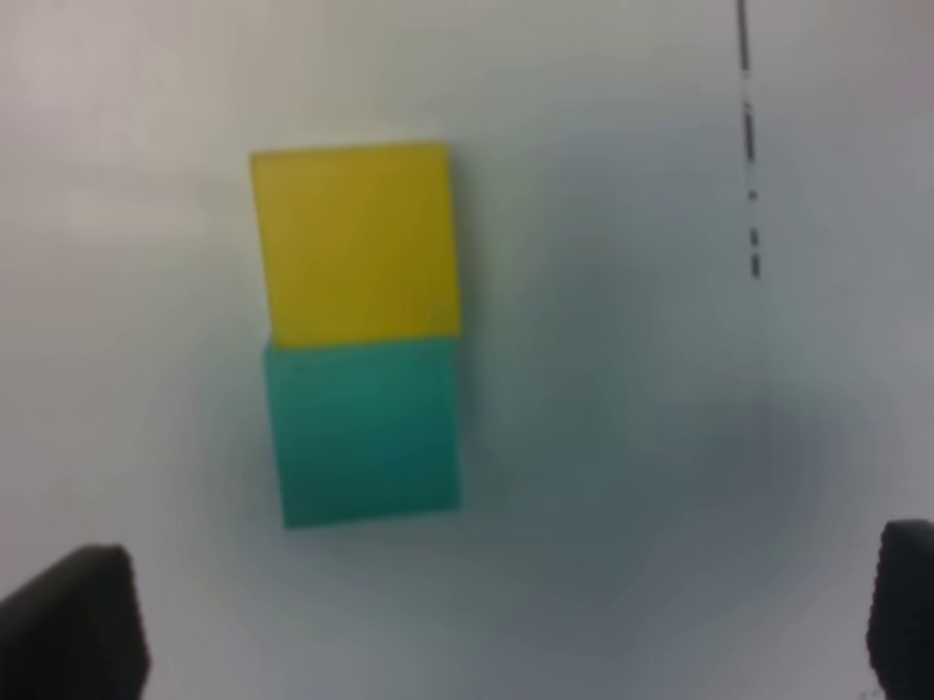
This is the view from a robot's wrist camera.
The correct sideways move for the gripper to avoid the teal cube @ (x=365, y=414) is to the right.
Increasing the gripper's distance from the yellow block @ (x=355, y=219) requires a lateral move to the right.
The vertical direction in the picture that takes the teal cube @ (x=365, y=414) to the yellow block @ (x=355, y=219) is up.
